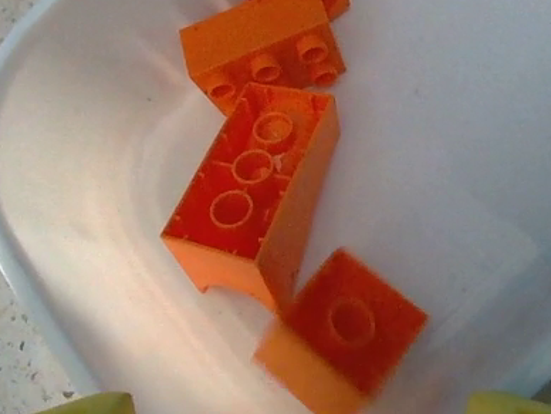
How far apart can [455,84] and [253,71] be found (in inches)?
2.68

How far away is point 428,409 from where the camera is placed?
0.16 metres

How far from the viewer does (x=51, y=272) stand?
15.2 centimetres

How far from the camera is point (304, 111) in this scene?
0.570ft

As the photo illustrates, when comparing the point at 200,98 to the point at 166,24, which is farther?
the point at 200,98

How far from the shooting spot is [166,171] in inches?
8.35

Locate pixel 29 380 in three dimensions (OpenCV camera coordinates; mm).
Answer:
(-91, 64, 207)

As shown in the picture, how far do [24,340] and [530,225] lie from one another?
185 mm

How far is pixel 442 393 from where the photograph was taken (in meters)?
0.16

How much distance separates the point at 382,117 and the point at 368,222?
3.7 cm

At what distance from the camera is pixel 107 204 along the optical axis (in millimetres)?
208

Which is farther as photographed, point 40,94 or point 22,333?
point 22,333

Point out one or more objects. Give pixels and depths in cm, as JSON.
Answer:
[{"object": "red-orange lego", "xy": [341, 335], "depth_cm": 15.1}]

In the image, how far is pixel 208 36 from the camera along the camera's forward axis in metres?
0.18

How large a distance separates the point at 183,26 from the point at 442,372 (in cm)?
14.2

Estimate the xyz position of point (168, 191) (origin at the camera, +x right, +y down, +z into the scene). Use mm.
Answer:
(-40, -6, 210)

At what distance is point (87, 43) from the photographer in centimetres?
17.6

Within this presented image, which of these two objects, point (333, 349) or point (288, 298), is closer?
point (333, 349)
